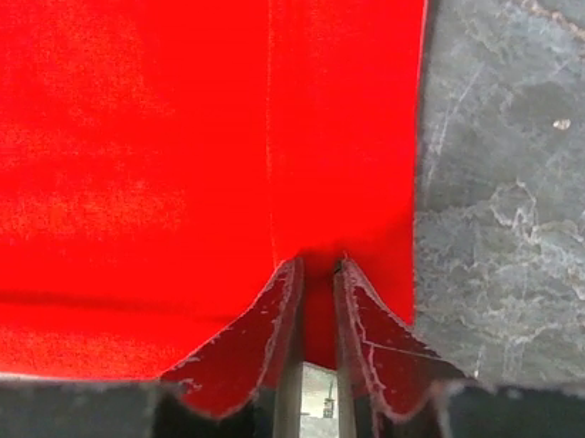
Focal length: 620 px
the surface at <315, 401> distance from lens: 0.163 m
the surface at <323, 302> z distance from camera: 0.155 m
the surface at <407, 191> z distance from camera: 0.148 m
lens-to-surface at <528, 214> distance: 0.147 m
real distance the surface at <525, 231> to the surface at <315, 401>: 0.070 m
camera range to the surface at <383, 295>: 0.155 m
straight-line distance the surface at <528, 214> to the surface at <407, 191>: 0.030 m
